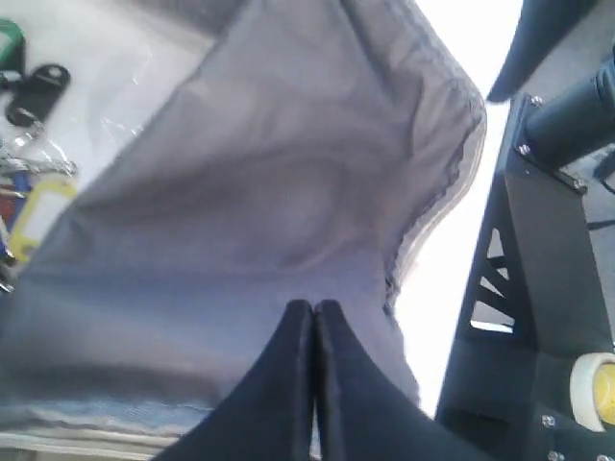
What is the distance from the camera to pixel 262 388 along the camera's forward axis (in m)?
0.078

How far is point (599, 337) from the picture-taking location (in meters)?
0.497

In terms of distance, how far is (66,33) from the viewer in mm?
324

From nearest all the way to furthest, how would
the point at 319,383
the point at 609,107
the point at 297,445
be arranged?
the point at 297,445, the point at 319,383, the point at 609,107

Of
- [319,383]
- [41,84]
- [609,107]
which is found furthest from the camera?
[609,107]

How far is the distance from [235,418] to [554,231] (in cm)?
47.9

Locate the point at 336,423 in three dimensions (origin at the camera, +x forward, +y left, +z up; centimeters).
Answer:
(6.8, -0.4, -3.1)

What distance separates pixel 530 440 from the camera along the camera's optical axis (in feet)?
1.178

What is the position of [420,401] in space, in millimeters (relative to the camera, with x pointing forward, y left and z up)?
(342, -82, -138)

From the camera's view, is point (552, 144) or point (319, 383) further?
point (552, 144)

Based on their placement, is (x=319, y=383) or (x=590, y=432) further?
(x=590, y=432)

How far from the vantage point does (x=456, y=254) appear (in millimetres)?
403

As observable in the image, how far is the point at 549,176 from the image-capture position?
48.8 centimetres

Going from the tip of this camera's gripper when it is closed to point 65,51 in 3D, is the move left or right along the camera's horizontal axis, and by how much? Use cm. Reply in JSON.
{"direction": "left", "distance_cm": 16.3}

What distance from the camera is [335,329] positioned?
3.89 inches

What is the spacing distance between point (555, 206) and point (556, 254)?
4.8 cm

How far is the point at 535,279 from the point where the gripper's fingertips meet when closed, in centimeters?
40.6

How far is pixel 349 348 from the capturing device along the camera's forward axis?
91mm

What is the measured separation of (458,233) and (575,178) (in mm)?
179

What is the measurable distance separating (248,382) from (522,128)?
1.588 ft

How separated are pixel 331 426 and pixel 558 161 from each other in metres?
0.478

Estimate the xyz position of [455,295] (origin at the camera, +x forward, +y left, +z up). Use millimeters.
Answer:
(388, -122, -70)

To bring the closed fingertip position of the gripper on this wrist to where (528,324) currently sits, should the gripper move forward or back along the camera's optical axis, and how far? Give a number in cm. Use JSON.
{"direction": "forward", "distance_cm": 34.7}

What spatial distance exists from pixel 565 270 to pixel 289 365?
1.548 feet

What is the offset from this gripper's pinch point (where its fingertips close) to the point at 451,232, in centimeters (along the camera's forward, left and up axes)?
(28.8, -12.4, 1.2)

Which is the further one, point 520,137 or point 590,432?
point 520,137

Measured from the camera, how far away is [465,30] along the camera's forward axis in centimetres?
50.5
